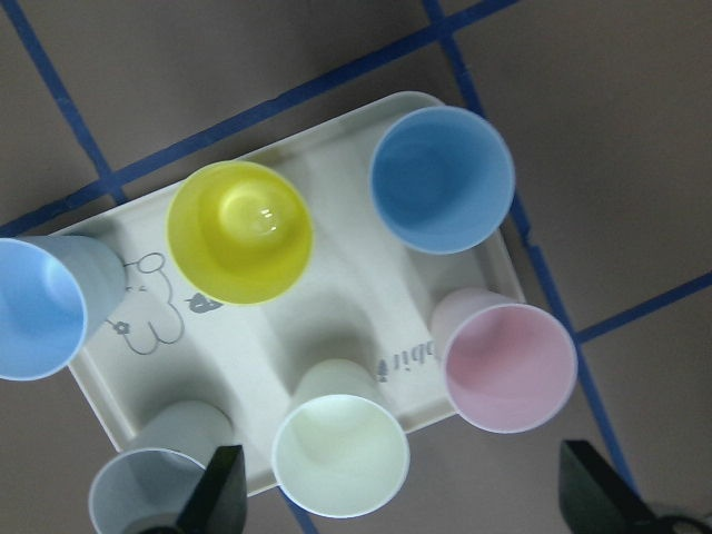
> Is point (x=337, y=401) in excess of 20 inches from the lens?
No
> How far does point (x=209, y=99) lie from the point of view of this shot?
12.2 inches from the camera.
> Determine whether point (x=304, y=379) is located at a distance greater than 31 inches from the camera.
No
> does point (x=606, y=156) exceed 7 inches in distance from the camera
Yes
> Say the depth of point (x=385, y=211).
I'd estimate 11.8 inches.
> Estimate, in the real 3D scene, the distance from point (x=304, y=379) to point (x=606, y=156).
Somewhere around 9.4 inches.
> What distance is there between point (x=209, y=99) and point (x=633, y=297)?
It's about 11.8 inches.
